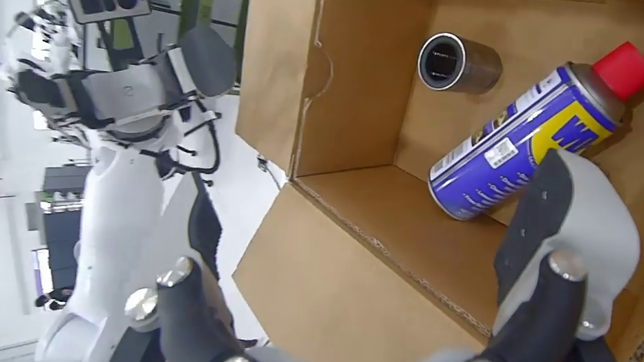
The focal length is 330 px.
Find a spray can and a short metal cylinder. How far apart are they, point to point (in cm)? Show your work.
Spray can: at (575, 106), depth ≈ 22.7 cm
Short metal cylinder: at (453, 63), depth ≈ 31.0 cm
Difference in the image plane ≈ 8.6 cm
Depth difference = 31.0 − 22.7 = 8.3 cm
Straight-line distance = √(difference in the image plane² + depth difference²) = √(8.6² + 8.3²) = 12.0 cm
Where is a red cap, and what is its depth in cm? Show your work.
Location: (624, 68)
Edge pixels: (609, 52), (641, 89)
Size in the image = √((641 − 609)² + (89 − 52)²) = 49 px
Actual size ≈ 3.4 cm
Depth = focal length × actual size ÷ size in the image = 330 × 3.4 ÷ 49 = 22.9 cm
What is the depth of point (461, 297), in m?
0.225
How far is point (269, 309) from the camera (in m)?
0.303
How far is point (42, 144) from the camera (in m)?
4.479
